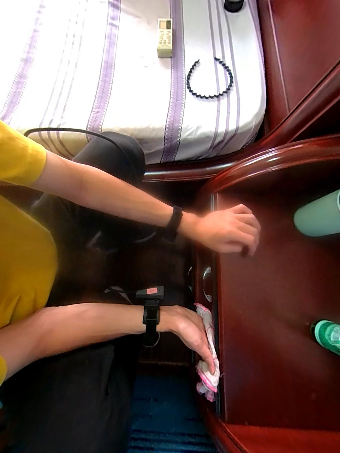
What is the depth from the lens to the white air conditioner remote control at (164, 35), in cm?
45.8
